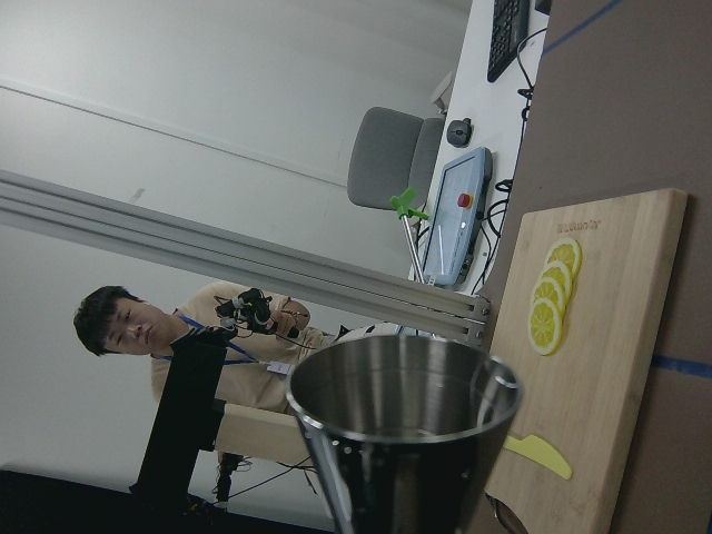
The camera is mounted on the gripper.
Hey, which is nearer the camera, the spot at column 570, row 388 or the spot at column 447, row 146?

The spot at column 570, row 388.

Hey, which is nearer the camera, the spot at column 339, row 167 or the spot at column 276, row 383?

The spot at column 276, row 383.

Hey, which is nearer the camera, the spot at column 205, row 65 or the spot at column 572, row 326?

The spot at column 572, row 326.

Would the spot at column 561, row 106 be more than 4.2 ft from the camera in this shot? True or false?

False.

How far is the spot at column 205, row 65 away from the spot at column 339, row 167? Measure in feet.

2.7 ft.

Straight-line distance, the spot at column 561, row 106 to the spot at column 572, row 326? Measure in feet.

1.0 ft.

